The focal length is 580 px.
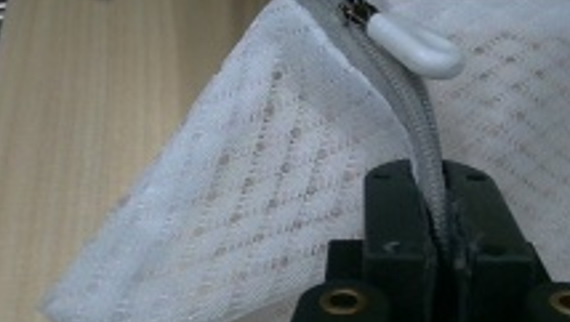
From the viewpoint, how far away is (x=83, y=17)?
202 mm

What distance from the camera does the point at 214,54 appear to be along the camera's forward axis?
0.185 metres

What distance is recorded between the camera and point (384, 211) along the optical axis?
8.2 cm

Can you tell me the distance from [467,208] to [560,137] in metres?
0.078

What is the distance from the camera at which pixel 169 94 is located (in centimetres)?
17.9

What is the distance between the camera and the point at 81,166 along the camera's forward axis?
17.2 cm

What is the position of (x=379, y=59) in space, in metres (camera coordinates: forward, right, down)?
(0.088, 0.015, -0.016)

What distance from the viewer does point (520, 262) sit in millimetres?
68

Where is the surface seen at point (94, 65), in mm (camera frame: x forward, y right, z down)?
(190, -58, -30)

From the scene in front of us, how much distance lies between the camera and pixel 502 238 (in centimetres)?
7.3

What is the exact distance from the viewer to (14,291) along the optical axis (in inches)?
6.11

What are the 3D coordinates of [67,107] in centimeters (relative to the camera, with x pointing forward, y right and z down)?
(18.3, -6.4, -1.6)

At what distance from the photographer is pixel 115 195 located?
16.5 cm
